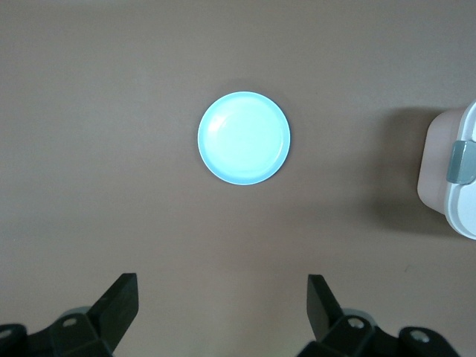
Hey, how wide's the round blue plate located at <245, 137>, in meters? 0.184 m
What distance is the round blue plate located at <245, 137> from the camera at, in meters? 0.589 m
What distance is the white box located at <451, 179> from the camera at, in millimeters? 440 mm
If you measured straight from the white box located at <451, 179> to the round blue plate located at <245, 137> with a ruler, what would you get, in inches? 14.1 in
